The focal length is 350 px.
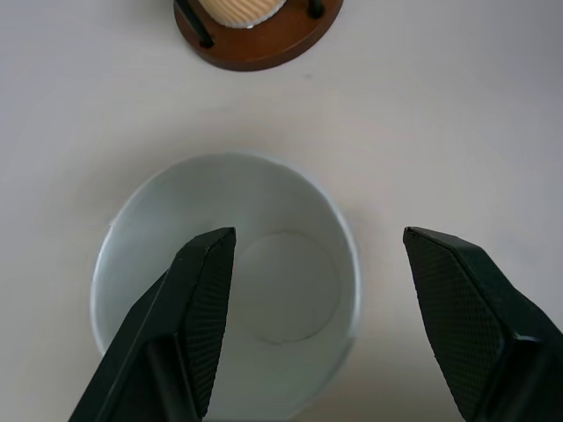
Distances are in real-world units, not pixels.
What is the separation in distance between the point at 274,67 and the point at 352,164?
2.95 inches

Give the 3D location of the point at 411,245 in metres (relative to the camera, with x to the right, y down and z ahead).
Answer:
(0.037, 0.010, 0.100)

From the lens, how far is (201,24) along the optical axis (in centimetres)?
18.6

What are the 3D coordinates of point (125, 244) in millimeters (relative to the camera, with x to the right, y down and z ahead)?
(-51, 11, 112)

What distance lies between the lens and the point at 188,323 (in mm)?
62

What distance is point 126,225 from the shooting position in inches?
4.38

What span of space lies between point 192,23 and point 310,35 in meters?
0.063

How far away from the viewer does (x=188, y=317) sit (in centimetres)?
6.2

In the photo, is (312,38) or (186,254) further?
(312,38)

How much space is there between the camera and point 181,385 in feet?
0.205

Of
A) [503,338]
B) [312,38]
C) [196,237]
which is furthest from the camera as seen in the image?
[312,38]

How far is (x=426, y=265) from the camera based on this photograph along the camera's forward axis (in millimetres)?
88

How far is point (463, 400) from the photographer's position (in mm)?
71

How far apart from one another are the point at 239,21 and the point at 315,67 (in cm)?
4.8

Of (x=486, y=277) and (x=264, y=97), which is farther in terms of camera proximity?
(x=264, y=97)

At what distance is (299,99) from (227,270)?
12.7 cm

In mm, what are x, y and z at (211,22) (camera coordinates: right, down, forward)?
(-41, -110, 199)

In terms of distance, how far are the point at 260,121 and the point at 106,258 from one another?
0.113 metres

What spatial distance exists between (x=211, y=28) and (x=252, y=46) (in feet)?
0.095

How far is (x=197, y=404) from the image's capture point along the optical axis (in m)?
0.067

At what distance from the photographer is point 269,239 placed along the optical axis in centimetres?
16.0

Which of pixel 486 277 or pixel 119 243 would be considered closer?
pixel 486 277

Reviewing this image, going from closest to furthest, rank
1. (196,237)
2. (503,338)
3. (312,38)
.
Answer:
(503,338), (196,237), (312,38)
